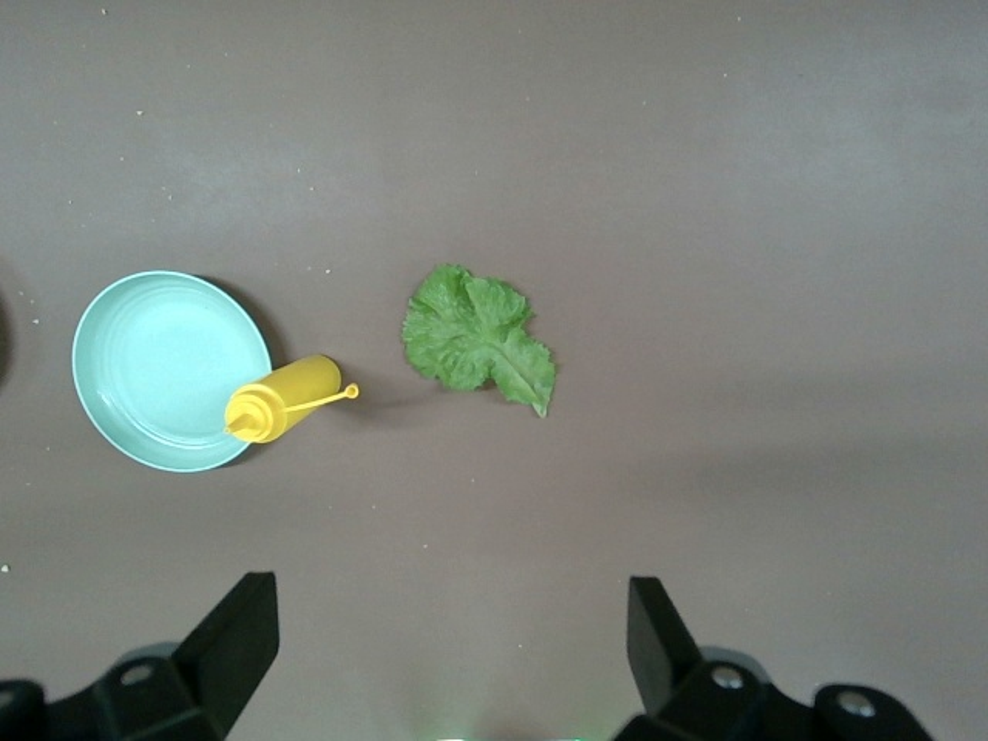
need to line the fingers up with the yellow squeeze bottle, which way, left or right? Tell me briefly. Looks like left.
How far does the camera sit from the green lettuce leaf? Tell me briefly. 56.4 centimetres or so.
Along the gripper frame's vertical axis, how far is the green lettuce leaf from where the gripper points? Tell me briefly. 4.8 centimetres up in the wrist view.
